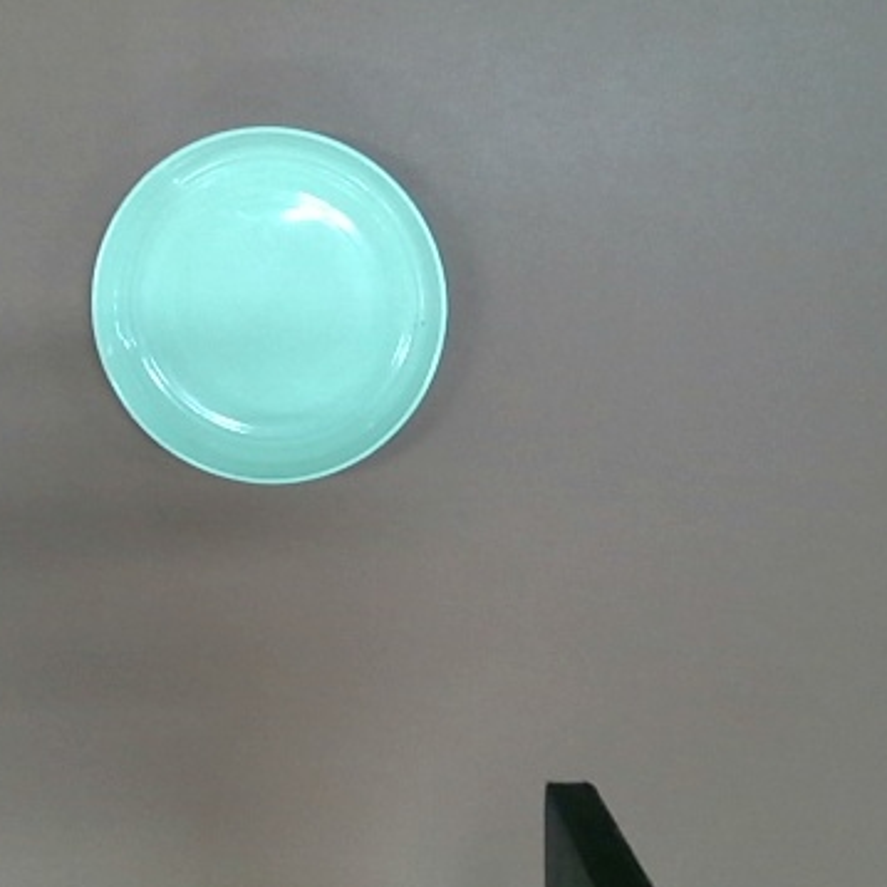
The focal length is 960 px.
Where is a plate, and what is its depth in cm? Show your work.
Location: (266, 273)
Edges: (268, 127), (268, 481)
Size in pixels = 481 - 127 = 354 px
Actual size ≈ 19.7 cm
Depth = focal length × actual size / size in pixels = 960 × 19.7 / 354 = 53.4 cm
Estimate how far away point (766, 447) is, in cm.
56.5
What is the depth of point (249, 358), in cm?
56.3
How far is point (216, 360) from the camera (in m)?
0.564
